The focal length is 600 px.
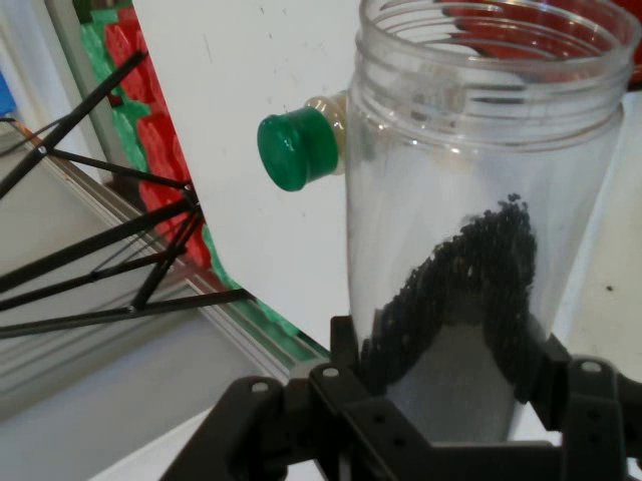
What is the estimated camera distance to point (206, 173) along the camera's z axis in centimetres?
69.5

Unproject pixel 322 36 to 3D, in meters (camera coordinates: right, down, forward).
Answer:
(0.001, -0.130, 0.388)

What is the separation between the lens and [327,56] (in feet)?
1.286

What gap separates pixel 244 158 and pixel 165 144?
41.8cm

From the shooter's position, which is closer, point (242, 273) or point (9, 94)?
point (242, 273)

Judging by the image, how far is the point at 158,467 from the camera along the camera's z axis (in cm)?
80.8

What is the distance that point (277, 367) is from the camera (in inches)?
33.22

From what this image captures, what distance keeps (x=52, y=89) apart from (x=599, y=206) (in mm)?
1221

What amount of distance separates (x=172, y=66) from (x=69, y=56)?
1.987ft

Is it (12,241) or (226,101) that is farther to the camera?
(12,241)

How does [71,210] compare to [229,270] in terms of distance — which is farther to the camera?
[71,210]

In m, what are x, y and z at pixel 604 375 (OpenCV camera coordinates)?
(0.065, 0.031, 0.142)

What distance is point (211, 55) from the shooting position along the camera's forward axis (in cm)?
54.3

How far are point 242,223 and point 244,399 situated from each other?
54.0 cm

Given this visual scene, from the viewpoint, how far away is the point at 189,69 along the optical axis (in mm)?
599

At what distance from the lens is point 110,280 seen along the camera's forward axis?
3.818ft

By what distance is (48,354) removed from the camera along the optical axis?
1065 mm

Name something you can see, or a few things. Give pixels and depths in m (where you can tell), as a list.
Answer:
- green-capped spice bottle (297,149): 0.268 m
- jar (479,200)
